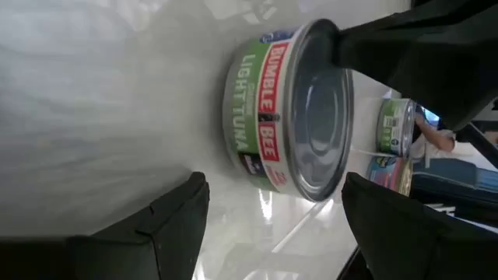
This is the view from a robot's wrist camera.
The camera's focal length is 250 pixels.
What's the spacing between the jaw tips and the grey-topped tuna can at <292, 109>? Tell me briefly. Measured at the fingertips, my distance to the grey-topped tuna can at <292, 109> is 3.5cm.
